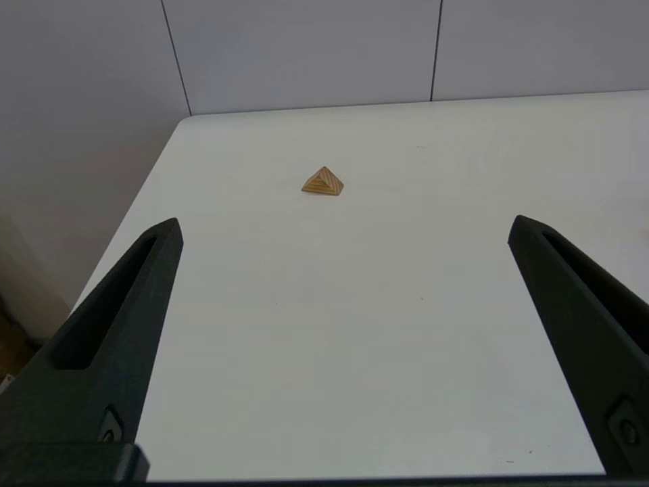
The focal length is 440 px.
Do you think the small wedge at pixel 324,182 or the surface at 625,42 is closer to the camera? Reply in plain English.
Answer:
Looks like the small wedge at pixel 324,182.
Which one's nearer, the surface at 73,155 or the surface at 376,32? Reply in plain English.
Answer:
The surface at 376,32, it seems.
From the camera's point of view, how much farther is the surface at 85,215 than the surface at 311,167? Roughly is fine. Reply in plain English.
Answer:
I'd say 299 millimetres.
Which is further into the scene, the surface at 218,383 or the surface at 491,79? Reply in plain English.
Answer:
The more distant is the surface at 491,79.
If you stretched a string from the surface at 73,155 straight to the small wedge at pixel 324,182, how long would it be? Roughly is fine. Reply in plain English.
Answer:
~533 millimetres
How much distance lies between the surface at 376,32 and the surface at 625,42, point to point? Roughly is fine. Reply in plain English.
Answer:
That's roughly 379 millimetres.
